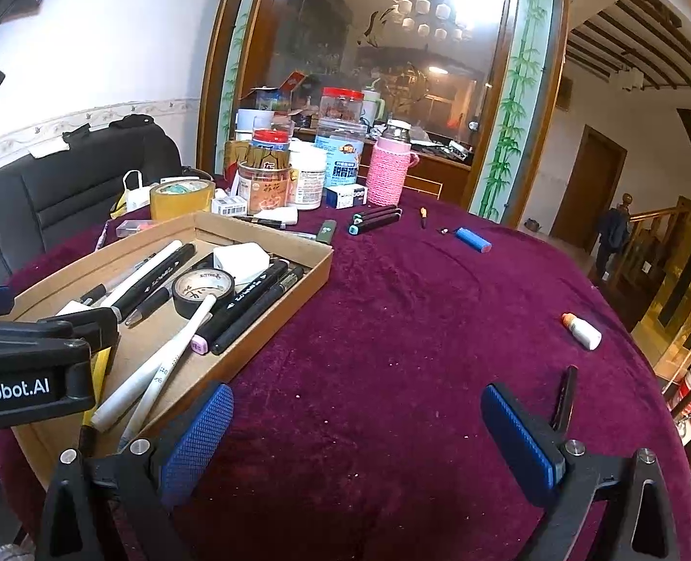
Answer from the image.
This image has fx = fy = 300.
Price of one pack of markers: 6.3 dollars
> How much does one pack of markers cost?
One pack of markers costs 6.3 dollars.
> Say the depth of point (390, 310). No need to be exact. Answer in a sentence.
It's about 302 mm away.
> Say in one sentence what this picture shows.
A robot gripper is held over a table with a purple cloth, next to a cardboard box of pens and other stationery.
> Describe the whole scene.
A table covered in a dark purple cloth holds an open cardboard box of pens and tape, with jars and bottles grouped at the back and a few small items scattered on the right. Two gripper fingers with blue pads reach in from the bottom of the view. Behind the table are a black chair, a large glass panel with green bamboo decoration beside it, and a person near a wooden staircase railing.
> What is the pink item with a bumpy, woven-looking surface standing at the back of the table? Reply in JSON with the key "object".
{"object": "bottle"}
